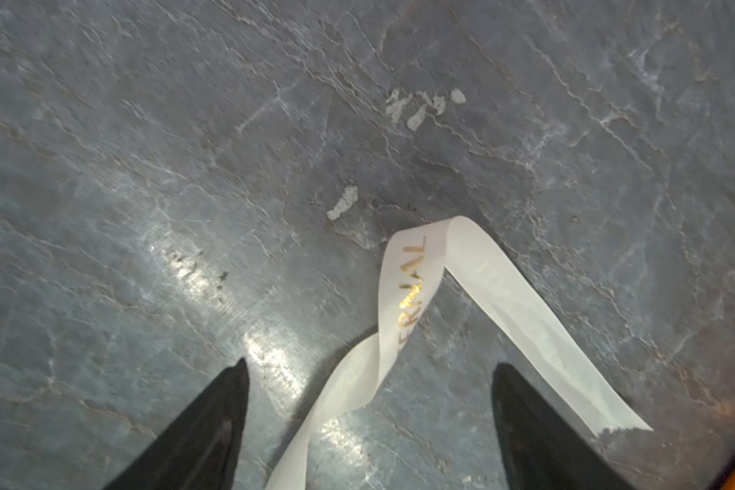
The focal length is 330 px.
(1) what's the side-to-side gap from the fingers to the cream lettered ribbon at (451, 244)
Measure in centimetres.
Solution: right by 4.5 centimetres
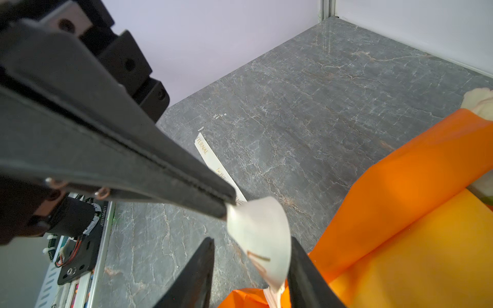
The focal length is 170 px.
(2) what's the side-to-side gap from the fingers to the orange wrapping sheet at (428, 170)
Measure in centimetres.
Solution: right by 15.0 centimetres
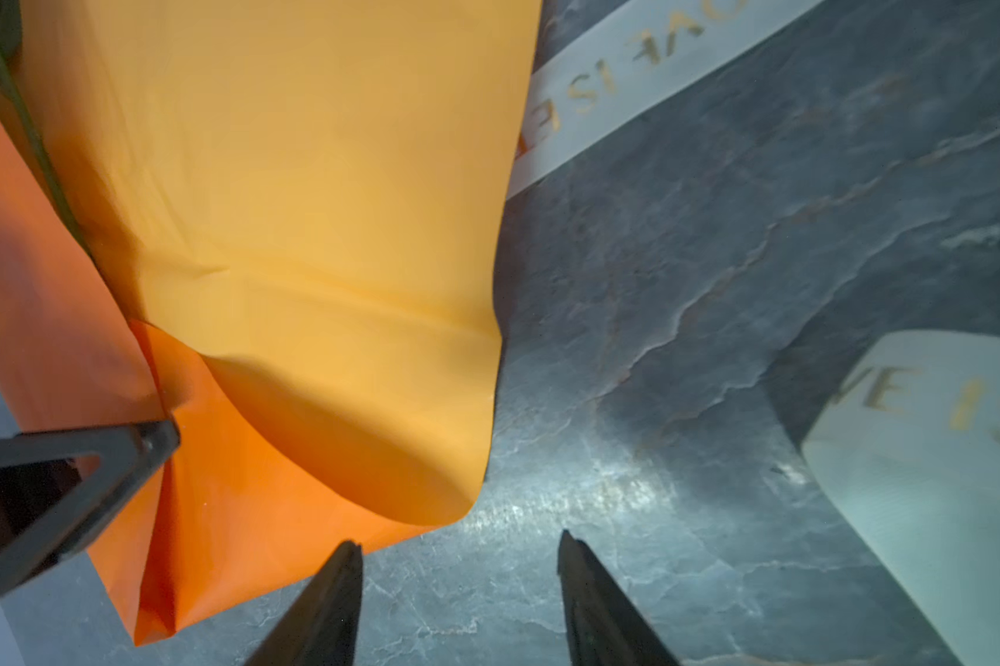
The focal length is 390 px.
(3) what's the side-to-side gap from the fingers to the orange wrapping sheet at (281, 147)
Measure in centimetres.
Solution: left by 6.5 centimetres
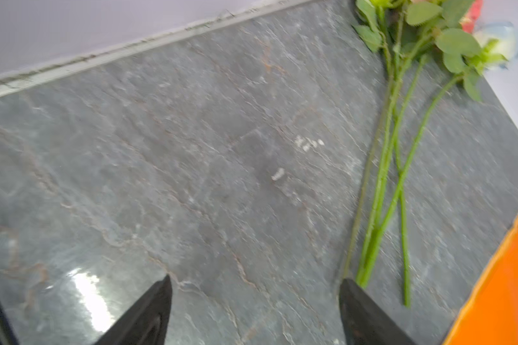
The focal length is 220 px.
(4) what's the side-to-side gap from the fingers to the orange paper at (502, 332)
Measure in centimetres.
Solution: right by 32.5 centimetres
